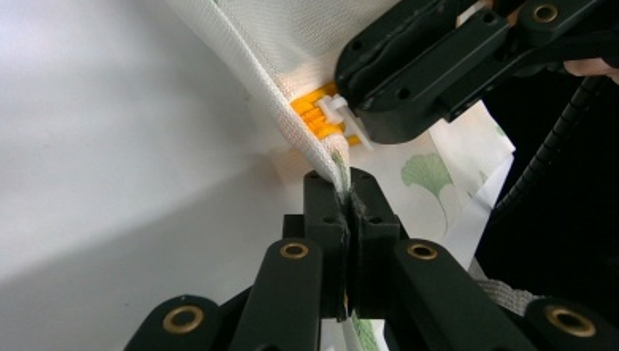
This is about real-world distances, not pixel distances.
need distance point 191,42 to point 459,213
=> The actual distance between point 191,42 and point 459,213 is close to 21 centimeters.
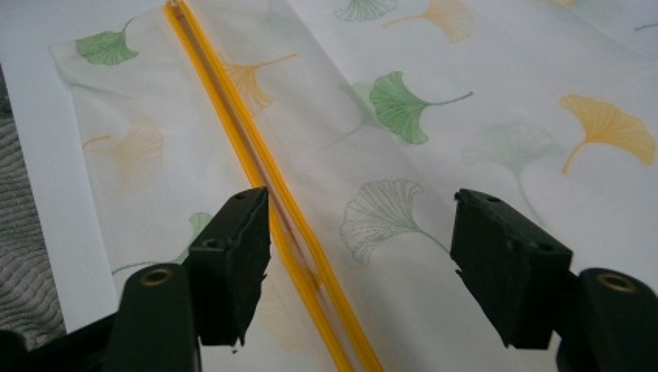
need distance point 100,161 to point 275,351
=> The actual distance between point 100,161 and point 275,351 is close to 14 centimeters.
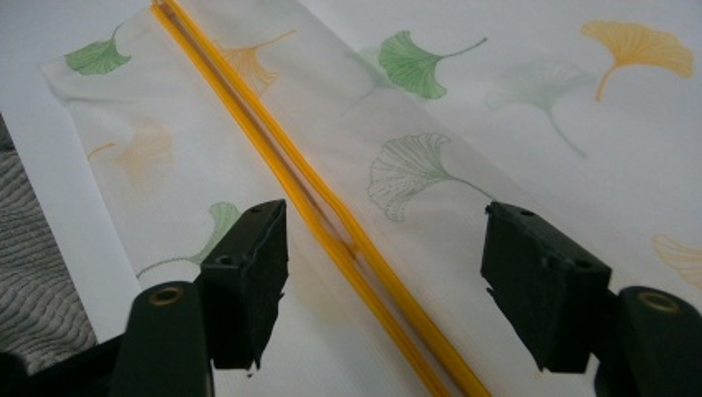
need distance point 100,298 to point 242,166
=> The actual distance between point 100,298 and point 242,166 is close to 9 centimeters.
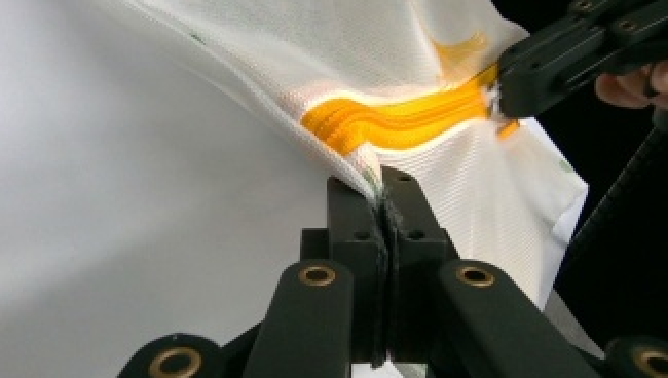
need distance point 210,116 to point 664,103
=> The actual distance between point 210,116 and point 664,103 is close to 21 centimeters.
